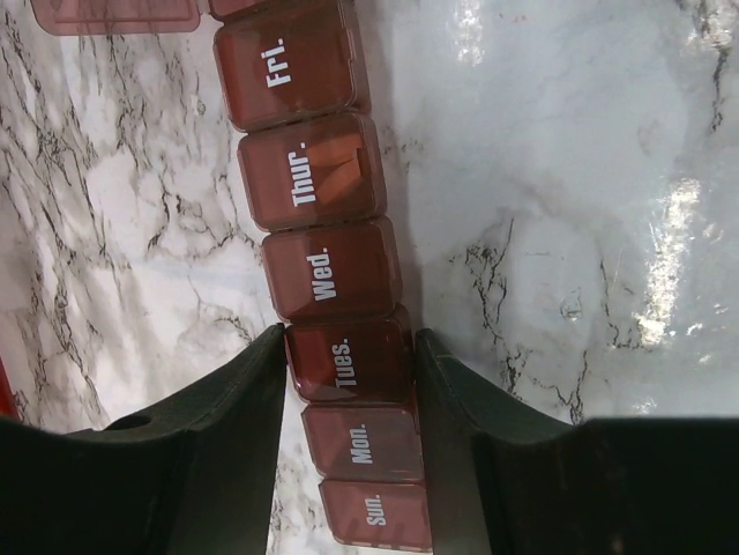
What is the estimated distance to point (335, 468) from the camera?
0.151 meters

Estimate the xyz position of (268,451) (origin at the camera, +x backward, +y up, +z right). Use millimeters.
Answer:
(-116, -43, -27)

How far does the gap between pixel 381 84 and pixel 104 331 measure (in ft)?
0.550

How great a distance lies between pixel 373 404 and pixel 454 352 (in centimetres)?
3.3

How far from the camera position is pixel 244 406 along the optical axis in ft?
0.312

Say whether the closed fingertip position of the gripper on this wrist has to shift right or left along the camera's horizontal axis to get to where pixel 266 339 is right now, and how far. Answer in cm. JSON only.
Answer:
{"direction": "left", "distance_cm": 2.5}

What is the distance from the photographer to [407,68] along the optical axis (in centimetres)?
13.1

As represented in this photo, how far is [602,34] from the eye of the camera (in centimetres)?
11.3

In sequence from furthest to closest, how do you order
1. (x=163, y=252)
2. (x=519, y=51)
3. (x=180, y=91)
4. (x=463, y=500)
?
(x=163, y=252)
(x=180, y=91)
(x=519, y=51)
(x=463, y=500)

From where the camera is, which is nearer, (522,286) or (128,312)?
(522,286)

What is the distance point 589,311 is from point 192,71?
15.1 cm

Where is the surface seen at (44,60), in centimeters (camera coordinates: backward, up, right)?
(-17.4, 8.6, -12.8)

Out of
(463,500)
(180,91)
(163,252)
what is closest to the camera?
(463,500)

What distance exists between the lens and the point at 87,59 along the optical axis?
0.548ft

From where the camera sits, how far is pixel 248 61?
0.119m

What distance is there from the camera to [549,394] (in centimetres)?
14.5

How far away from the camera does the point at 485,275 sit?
141 mm

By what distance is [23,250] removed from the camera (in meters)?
0.210

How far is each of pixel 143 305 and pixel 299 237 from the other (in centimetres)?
10.3

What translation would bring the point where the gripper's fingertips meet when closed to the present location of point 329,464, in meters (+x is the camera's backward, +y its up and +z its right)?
(-0.003, -0.042, -0.008)

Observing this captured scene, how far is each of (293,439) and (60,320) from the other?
0.427ft

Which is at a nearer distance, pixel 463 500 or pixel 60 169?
pixel 463 500

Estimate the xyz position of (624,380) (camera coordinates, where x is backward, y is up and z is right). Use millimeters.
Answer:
(-136, -30, 76)

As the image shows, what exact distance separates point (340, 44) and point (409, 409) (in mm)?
103

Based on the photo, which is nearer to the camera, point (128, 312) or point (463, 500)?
point (463, 500)

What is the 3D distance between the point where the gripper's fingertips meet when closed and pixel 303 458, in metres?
0.071

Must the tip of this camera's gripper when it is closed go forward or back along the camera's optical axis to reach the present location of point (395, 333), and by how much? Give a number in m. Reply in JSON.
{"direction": "back", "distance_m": 0.018}
